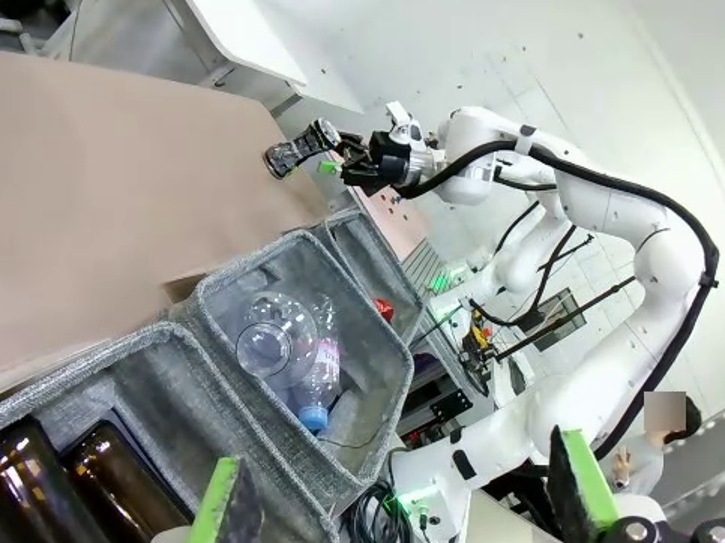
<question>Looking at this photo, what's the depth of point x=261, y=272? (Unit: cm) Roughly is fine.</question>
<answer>66 centimeters or so.</answer>
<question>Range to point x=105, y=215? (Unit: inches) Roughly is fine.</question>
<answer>About 19 inches from the camera.</answer>
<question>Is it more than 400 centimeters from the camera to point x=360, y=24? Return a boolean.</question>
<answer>false</answer>
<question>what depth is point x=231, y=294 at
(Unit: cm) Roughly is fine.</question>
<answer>Somewhere near 59 centimeters.</answer>
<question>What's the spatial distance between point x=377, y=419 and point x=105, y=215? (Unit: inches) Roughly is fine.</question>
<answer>Best guess: 14 inches.</answer>
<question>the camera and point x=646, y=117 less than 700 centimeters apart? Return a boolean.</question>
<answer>true</answer>
